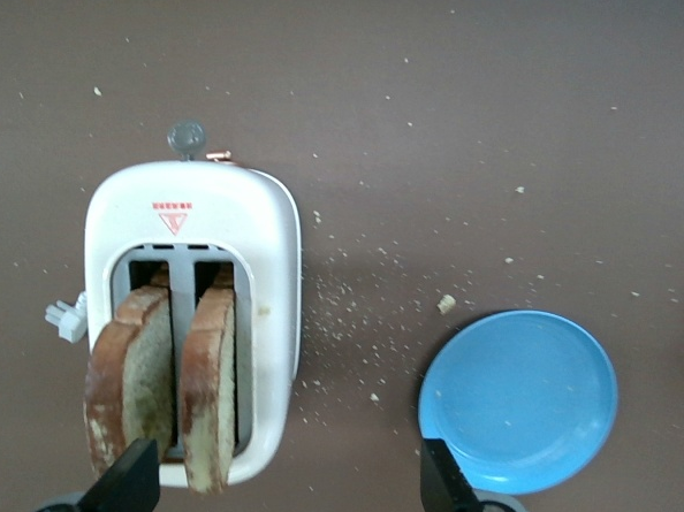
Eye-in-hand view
Question: What distance lies between the slice at <209, 350> and the tips of the gripper? Give it in centimeters. Reply in plain English.
Answer: Approximately 8.0 centimetres.

Question: tool tip to the blue plate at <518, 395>, distance please
Give it in centimeters. Reply in plain English.
Answer: Roughly 37.5 centimetres.

